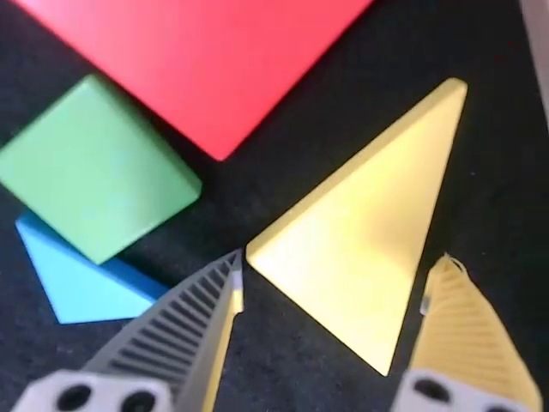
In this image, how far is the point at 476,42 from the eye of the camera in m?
0.095

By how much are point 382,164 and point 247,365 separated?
0.082 m

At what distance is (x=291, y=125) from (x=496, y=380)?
72 mm

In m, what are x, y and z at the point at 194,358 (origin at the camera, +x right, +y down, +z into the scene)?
(-0.015, 0.034, 0.085)

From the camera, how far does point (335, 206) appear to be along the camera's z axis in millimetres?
110

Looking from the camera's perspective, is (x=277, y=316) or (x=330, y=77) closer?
(x=330, y=77)

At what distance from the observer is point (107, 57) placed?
0.283 ft

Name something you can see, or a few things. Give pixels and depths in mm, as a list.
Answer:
- yellow triangle (361, 248): 117 mm
- red triangle (196, 51): 87 mm

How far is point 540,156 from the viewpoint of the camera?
0.357 ft

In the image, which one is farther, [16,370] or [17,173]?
[16,370]

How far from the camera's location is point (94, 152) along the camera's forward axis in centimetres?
9.3

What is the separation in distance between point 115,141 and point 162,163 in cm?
1.2

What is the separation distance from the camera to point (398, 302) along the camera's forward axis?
0.127m

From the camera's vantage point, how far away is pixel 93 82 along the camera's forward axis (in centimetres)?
8.6

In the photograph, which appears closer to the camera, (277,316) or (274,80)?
(274,80)

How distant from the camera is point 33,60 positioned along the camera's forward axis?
0.086 m

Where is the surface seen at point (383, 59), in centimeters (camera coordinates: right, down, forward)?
(2.9, -3.4, 9.6)
